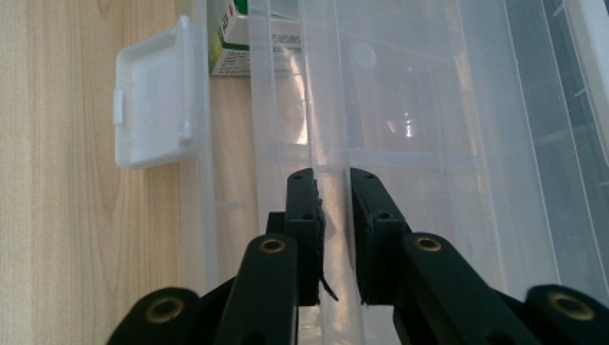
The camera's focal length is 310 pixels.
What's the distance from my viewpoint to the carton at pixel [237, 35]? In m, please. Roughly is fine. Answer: I'd say 0.21 m.
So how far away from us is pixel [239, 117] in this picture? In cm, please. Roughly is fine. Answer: It's roughly 26 cm from the lens.
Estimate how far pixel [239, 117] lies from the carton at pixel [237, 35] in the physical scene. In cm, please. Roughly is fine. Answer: Just about 7 cm.
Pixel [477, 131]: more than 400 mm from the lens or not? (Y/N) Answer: N
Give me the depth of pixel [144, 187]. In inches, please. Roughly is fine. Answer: Pixel [144, 187] sits about 8 in away.
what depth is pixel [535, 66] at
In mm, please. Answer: It's about 219 mm away.
